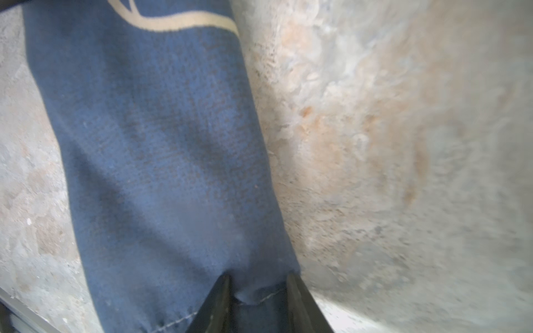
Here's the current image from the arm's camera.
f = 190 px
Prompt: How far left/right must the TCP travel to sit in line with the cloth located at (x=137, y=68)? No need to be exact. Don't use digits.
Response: Left: five centimetres

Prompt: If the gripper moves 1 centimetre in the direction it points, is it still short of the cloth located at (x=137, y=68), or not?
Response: Yes

